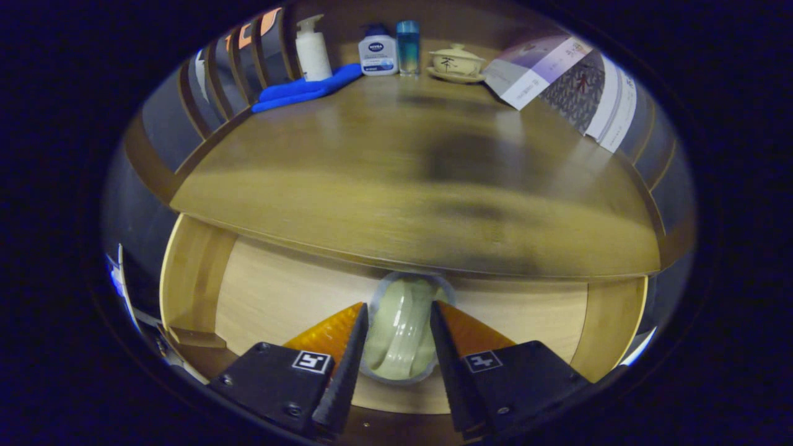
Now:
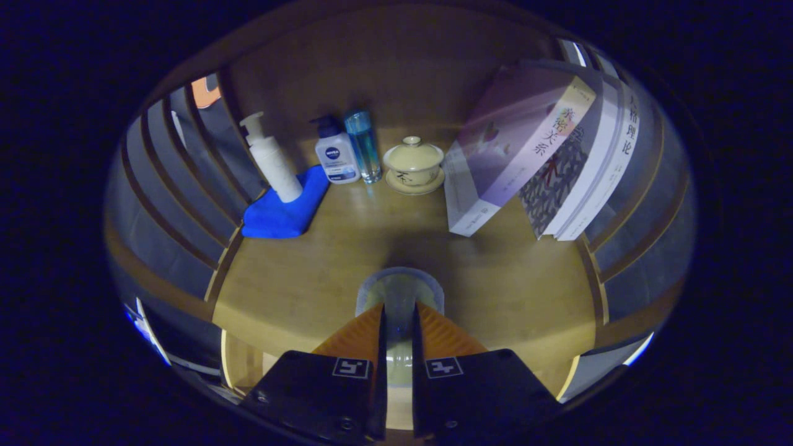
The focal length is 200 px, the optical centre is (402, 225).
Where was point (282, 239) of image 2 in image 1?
[298, 105]
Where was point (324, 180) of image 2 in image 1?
[357, 71]
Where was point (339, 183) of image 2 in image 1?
[373, 74]
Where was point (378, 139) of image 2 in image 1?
[421, 46]
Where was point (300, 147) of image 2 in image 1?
[342, 50]
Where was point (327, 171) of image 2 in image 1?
[364, 63]
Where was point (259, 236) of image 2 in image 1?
[270, 111]
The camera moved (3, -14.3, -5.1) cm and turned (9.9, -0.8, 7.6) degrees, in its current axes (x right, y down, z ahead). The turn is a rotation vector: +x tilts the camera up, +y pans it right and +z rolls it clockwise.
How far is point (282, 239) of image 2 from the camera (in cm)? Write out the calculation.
Match in image 1: (298, 105)
Lens distortion: too large to triangulate
Estimated depth ≈ 25.5 cm
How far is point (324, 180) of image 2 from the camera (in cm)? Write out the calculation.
Match in image 1: (357, 71)
Lens distortion: too large to triangulate
Estimated depth ≈ 31.5 cm
